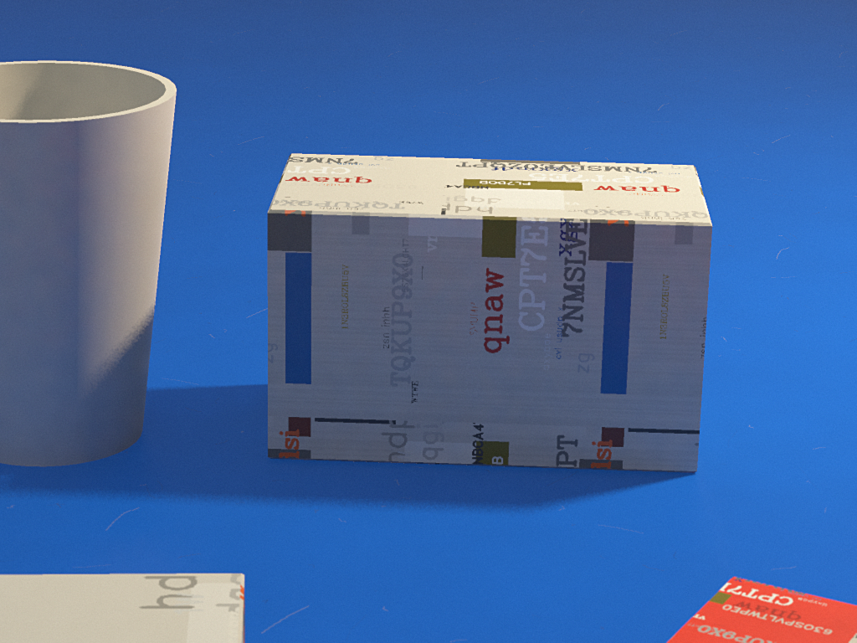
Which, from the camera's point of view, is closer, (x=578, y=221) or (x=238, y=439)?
(x=578, y=221)

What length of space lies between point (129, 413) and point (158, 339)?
10.1 centimetres

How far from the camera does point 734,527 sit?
631 mm

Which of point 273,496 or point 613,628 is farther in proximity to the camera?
point 273,496

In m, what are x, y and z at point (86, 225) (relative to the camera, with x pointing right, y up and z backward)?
(-0.095, 0.027, -0.635)

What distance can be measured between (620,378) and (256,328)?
0.170 metres

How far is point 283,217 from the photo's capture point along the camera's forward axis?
2.124 feet

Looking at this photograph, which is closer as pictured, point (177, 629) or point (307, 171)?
point (177, 629)

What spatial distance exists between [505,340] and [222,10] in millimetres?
704

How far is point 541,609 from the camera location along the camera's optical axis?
0.580m

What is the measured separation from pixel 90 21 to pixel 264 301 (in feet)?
1.691

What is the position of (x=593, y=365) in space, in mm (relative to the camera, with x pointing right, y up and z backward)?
(48, -13, -658)

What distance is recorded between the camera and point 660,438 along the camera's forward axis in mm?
664

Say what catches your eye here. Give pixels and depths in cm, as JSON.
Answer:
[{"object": "box", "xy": [487, 312], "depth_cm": 65.4}]

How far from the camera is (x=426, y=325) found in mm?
656

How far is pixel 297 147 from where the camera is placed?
3.353ft

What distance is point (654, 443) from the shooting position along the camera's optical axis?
0.665 m

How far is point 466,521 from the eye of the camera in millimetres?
632
